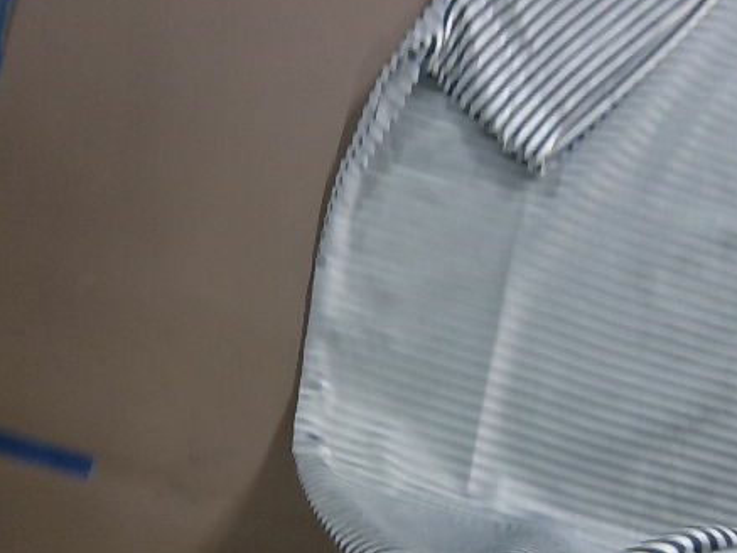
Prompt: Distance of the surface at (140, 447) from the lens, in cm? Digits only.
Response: 34.6

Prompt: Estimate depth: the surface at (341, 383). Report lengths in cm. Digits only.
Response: 35.5

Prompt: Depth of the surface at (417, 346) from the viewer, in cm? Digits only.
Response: 35.9

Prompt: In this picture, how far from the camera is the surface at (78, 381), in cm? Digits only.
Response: 34.5

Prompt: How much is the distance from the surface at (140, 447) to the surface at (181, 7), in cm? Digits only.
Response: 19.9

